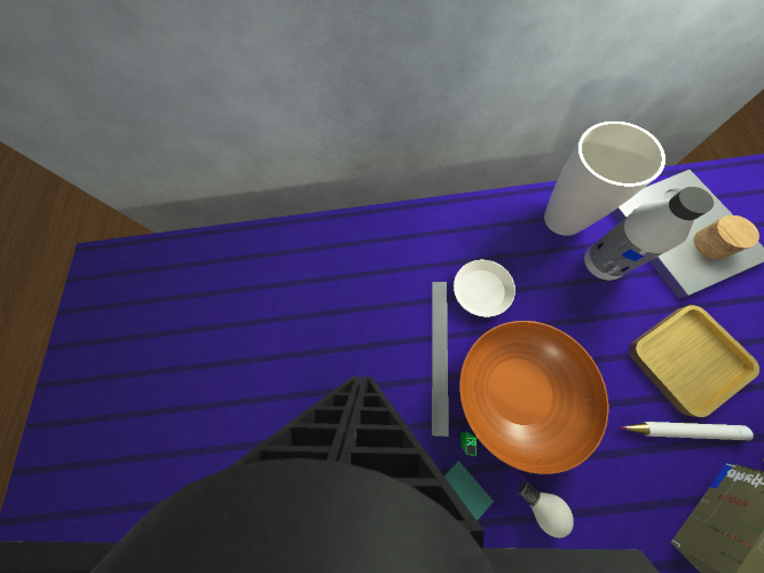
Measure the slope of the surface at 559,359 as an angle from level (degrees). 37
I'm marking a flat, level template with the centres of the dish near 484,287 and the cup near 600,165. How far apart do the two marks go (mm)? 174
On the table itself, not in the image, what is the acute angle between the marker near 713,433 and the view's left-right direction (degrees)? 3
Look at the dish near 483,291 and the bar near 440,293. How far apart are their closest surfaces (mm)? 14
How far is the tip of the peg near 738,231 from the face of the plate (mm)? 35
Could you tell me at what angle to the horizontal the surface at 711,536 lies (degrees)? 90
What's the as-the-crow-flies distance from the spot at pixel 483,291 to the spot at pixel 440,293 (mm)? 61
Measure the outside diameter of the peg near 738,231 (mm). 46
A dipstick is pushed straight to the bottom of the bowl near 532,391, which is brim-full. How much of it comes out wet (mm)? 42
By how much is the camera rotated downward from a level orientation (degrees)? 70
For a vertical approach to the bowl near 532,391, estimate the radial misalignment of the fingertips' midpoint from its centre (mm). 154
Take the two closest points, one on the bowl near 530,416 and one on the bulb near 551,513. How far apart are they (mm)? 20
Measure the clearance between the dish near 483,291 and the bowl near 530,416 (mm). 25
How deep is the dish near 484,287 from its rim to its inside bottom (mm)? 14
